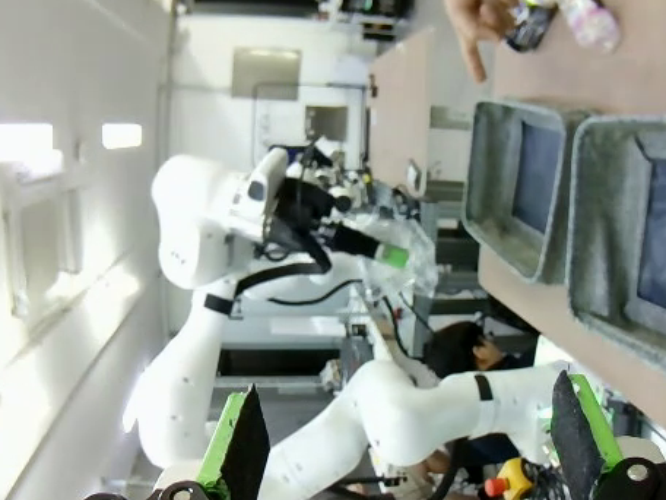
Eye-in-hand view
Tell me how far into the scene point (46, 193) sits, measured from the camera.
267.0 centimeters

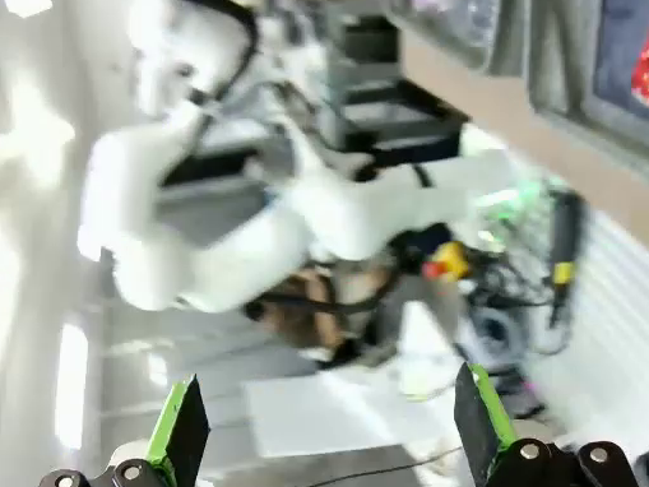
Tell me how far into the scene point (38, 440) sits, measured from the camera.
215.1 centimeters

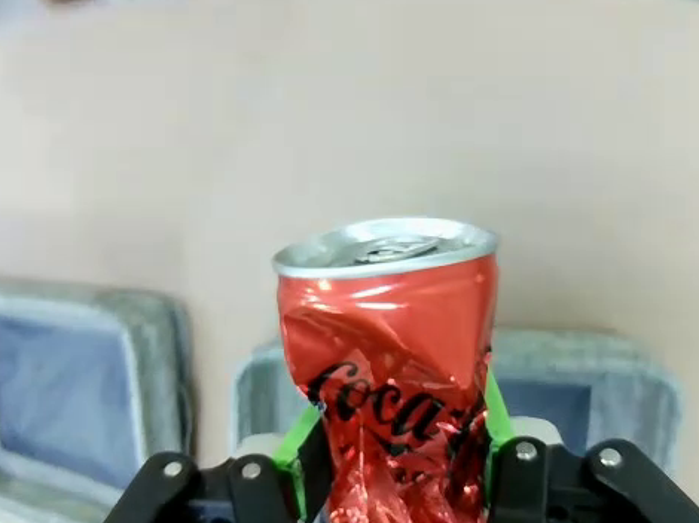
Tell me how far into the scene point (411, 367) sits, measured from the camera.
11.3 centimeters

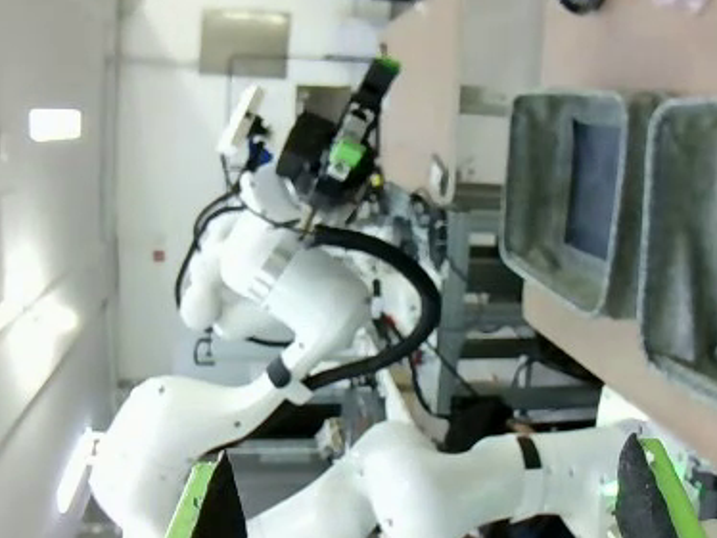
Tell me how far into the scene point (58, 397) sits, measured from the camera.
400.1 centimeters

